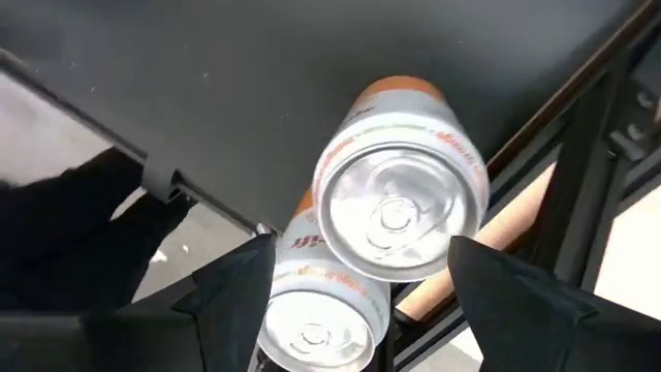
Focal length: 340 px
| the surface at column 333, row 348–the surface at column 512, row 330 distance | 9.9 centimetres. |
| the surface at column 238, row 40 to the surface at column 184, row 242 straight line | 125.5 centimetres. |
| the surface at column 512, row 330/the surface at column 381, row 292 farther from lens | The surface at column 381, row 292. |
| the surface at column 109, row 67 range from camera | 24.6 centimetres. |
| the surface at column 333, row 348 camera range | 15.5 centimetres. |
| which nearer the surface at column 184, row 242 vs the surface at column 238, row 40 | The surface at column 238, row 40. |
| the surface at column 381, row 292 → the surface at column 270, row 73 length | 15.8 centimetres. |
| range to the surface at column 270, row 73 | 22.5 centimetres. |
